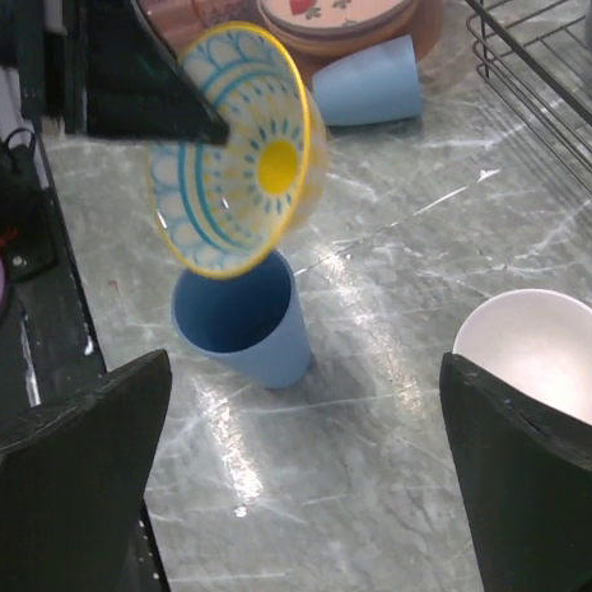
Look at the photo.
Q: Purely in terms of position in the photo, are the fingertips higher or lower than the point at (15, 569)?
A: higher
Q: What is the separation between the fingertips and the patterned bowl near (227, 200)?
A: 0.181 m
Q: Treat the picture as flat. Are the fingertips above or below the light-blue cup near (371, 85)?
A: below
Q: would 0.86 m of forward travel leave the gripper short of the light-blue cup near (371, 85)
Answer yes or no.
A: no
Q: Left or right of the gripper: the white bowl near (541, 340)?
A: right
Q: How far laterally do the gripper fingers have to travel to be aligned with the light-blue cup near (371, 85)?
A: right 0.052 m
